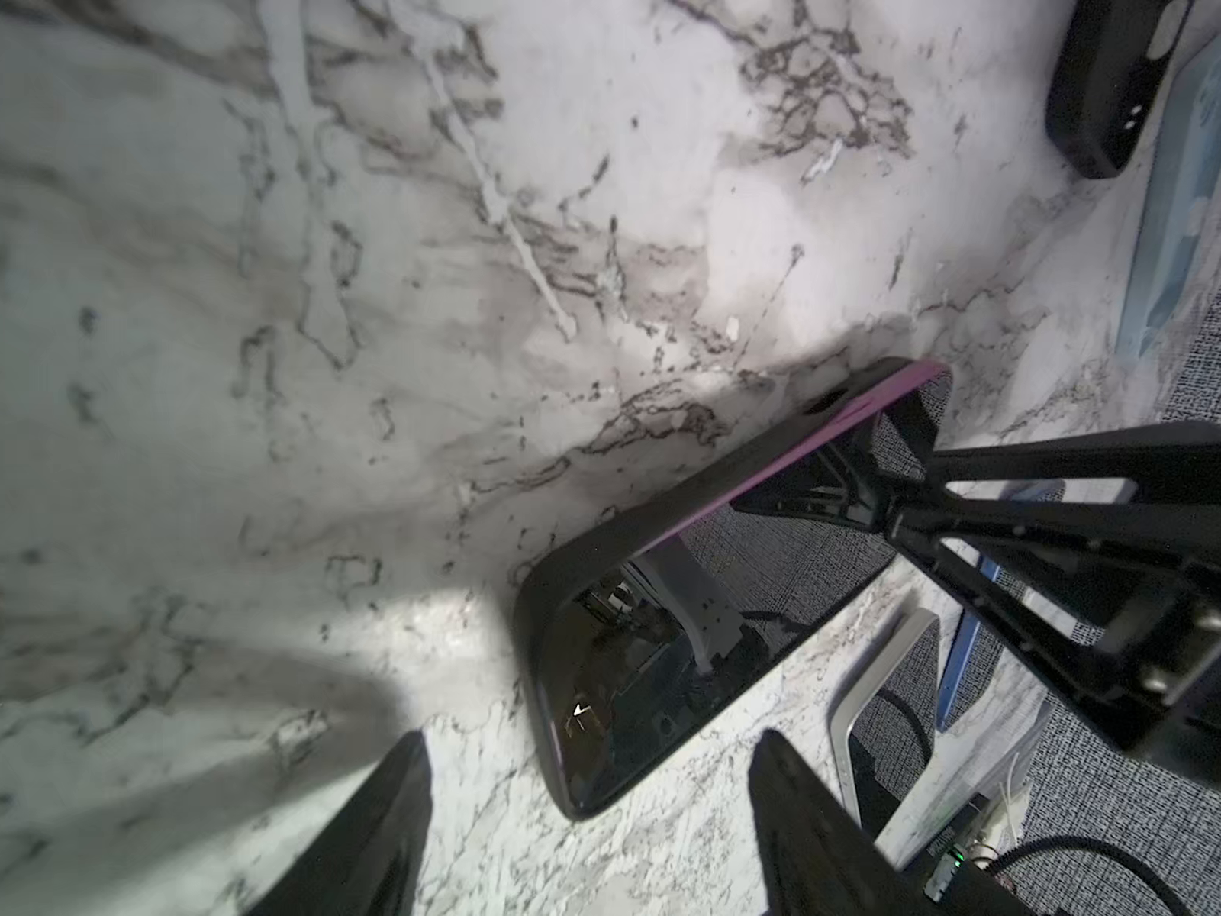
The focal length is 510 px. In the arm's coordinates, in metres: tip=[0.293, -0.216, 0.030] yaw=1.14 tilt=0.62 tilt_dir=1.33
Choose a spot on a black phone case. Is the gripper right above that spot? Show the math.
Black phone case: at (530, 619)
Going straight down, the gripper lands at: (538, 710)
Error right in the image ≈ 0.001 m
Error up in the image ≈ 0.018 m
Image right, in the arm's axes = (cos(yaw), sin(yaw)) = (cos(1.14), sin(1.14)) = (0.418, 0.909)
Image up, in the arm's axes = (-sin(yaw), cos(yaw)) = (-0.909, 0.418)
Move = error right × image right + error up × image up = 0.001 × (0.418, 0.909) + 0.018 × (-0.909, 0.418) = (-0.016, 0.008) m
Target = tip + move = (0.293, -0.216) + (-0.016, 0.008) = (0.277, -0.208) m
Length of the move = √((-0.016)² + 0.008²) = 0.018 m
Lined up (within 0.02 m)? 0.018 < 0.02, so yes
